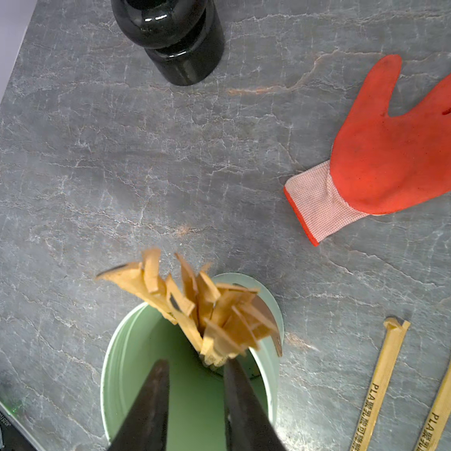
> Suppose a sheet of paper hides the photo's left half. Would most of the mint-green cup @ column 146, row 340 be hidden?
Yes
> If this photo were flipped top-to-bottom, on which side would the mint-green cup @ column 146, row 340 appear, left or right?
Left
